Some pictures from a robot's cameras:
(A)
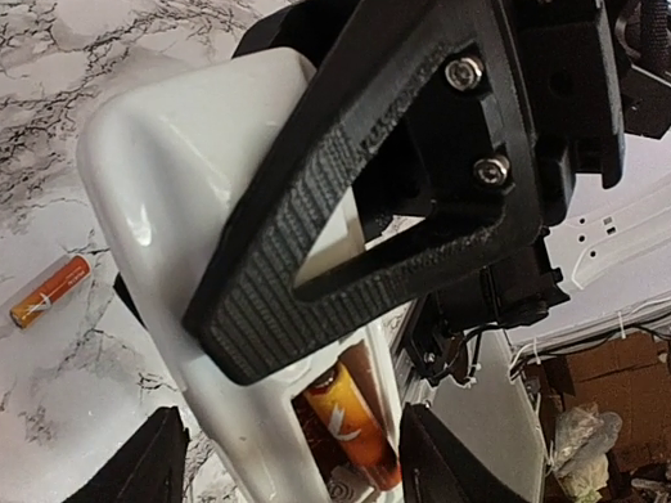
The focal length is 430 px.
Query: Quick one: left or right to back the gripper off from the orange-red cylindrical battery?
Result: right
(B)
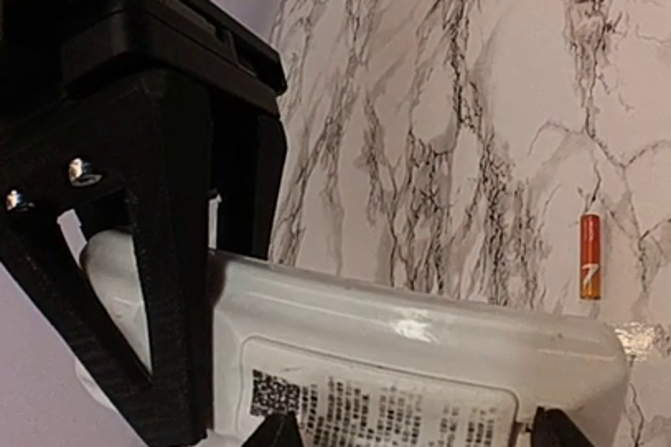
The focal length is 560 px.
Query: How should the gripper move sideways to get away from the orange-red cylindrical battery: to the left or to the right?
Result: left
